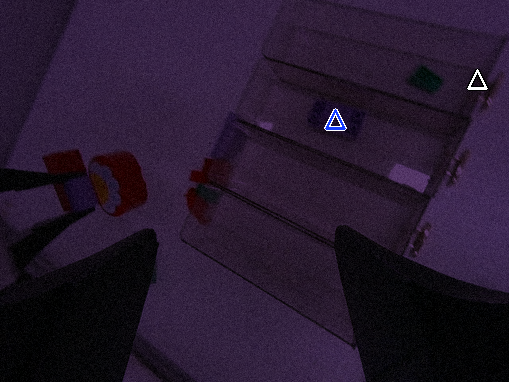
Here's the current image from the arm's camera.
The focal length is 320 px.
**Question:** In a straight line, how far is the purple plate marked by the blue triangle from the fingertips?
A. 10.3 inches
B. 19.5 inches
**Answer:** A

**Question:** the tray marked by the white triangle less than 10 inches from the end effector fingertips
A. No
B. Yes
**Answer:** A

